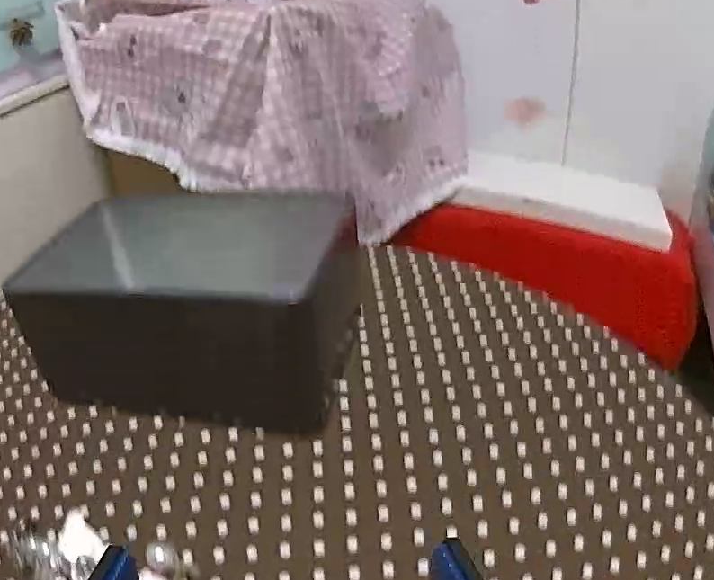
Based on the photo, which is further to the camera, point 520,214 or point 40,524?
point 520,214

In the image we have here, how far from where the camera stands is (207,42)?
0.802 metres

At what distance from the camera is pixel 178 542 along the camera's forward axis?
0.180 meters

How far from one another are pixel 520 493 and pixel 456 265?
0.168 m

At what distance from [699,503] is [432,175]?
1.126m

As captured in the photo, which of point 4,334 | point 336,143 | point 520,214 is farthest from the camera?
point 520,214

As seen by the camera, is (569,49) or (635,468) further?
(569,49)

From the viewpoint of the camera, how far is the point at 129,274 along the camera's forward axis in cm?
21.0

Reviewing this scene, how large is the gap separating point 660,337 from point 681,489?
1.177m

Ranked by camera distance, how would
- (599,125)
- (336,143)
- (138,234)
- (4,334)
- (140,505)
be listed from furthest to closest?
(599,125)
(336,143)
(4,334)
(138,234)
(140,505)

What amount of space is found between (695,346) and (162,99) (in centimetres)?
146.8

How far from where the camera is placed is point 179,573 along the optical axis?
0.165m

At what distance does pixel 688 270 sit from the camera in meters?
1.119

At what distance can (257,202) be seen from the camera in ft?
0.864

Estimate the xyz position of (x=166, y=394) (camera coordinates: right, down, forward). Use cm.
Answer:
(-8.2, 4.4, 22.8)

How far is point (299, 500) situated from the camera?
0.197m

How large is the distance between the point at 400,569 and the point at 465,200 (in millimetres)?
1190

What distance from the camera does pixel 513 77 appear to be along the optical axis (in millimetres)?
1382

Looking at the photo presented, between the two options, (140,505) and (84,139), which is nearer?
(140,505)

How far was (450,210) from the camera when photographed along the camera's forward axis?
1.284 m

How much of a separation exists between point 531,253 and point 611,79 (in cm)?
55.3

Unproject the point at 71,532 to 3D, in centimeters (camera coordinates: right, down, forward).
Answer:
(-10.5, 8.7, 17.1)

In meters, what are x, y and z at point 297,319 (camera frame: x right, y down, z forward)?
(-0.021, 0.010, 0.194)
